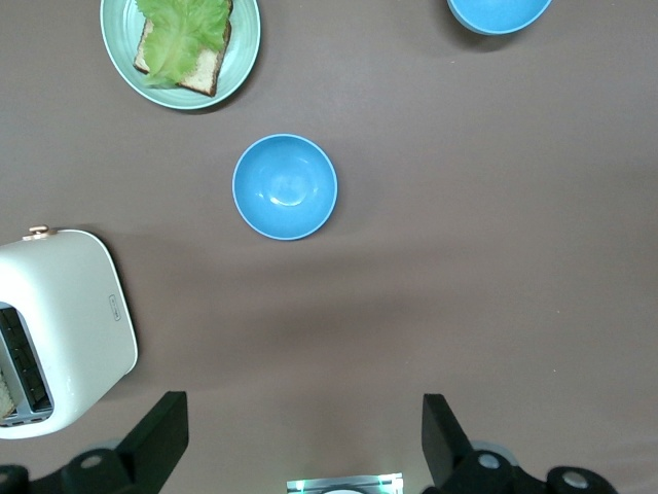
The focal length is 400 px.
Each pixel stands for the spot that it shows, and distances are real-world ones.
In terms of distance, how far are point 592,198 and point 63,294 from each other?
70.7 centimetres

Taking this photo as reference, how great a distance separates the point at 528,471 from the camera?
2.185 feet

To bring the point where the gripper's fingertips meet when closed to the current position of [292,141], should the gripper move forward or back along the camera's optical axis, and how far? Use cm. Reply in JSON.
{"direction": "forward", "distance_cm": 35.0}

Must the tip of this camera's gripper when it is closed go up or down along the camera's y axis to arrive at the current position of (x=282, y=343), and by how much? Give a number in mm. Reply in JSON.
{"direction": "down", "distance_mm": 79}

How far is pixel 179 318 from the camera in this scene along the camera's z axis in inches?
23.89

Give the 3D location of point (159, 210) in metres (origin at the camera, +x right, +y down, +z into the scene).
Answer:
(-0.248, -0.059, 0.571)

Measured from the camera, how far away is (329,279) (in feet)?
1.947

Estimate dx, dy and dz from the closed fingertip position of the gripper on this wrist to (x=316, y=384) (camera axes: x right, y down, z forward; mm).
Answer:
(-15, 148, 466)

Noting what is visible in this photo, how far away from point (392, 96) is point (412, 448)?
550 millimetres

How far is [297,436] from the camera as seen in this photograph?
0.651 metres

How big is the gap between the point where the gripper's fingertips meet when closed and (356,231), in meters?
0.426

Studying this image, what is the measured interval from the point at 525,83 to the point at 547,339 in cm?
37.8

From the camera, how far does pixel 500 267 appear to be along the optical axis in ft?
1.934

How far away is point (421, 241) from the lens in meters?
0.581

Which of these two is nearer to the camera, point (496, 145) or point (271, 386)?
point (496, 145)

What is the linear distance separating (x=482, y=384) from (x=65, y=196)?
690mm

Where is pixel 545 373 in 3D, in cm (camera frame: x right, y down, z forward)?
(33.8, 19.2, 62.6)

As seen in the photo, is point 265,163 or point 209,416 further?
point 209,416

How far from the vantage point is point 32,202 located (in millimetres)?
568

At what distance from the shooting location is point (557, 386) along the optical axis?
631 mm

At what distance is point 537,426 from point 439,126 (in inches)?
19.93

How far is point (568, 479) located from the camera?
0.095m

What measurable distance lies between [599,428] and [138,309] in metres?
0.763

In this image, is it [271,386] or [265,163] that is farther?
[271,386]

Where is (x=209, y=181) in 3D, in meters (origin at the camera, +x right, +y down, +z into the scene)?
(-0.174, -0.099, 0.563)
